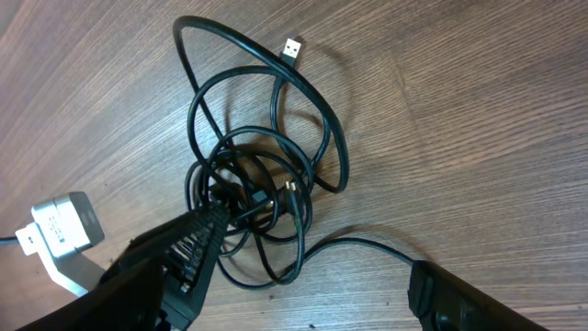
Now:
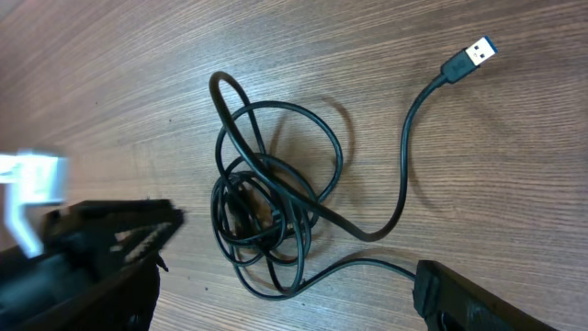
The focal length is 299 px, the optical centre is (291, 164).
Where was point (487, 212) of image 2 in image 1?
[363, 185]
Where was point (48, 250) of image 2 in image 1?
moved
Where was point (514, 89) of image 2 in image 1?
[343, 79]
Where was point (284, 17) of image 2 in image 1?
[162, 70]
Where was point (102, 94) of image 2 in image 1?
[45, 178]
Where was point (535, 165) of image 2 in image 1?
[381, 135]
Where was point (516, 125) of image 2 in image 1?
[356, 107]
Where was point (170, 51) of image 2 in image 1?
[87, 123]
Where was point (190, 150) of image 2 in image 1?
[130, 205]
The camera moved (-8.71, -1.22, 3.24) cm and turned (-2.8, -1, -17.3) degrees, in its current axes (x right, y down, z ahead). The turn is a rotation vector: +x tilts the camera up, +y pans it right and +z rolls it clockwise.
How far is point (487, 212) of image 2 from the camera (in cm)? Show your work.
In image 1: (363, 185)
Lens distortion: small
Corrected for the turn = (363, 185) rotated by (2.8, 1, 17.3) degrees = (361, 192)
Disparity in x = 361 − 487 = -126 px
Pixels from centre = 361 − 291 = 70 px
Depth = (focal length × move right − pixels from centre × move ahead) / disparity = (299 × (-8.71) − 70 × 3.24) / (-126) = (-2604.29 − 226.8) / (-126) = -2831.09 / (-126) = 22.5 cm
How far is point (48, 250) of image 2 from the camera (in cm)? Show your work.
In image 1: it moved, so can't triangulate
Estimated depth ≈ 20.7 cm
